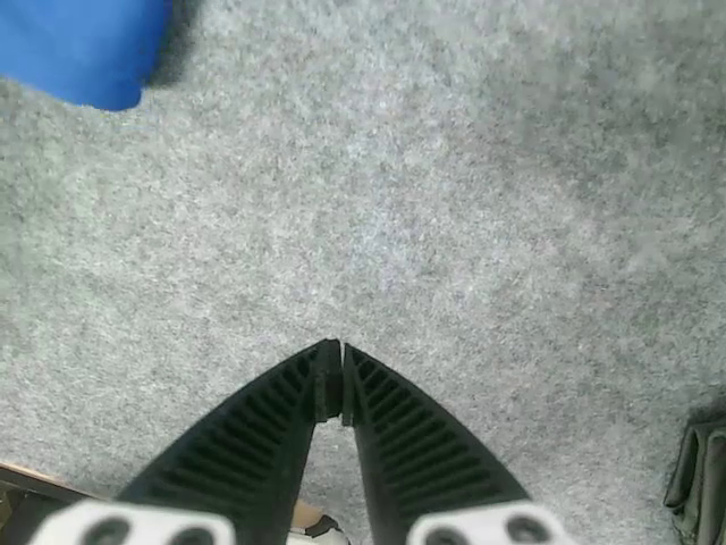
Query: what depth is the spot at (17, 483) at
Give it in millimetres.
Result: 269
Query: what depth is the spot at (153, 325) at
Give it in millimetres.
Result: 222
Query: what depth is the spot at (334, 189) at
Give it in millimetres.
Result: 192
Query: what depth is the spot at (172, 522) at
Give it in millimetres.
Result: 71
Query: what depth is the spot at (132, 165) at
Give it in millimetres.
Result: 189
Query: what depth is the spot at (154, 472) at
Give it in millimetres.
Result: 83
